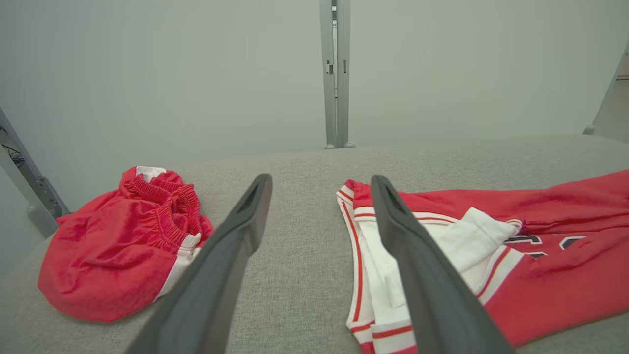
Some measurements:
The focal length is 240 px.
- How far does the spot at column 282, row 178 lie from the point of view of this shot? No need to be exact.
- approximately 38 cm
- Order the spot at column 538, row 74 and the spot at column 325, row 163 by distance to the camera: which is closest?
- the spot at column 325, row 163
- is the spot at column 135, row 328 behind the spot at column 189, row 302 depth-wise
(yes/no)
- yes
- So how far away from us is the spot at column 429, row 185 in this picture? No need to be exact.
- approximately 34 cm
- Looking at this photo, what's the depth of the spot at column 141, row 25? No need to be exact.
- approximately 61 cm
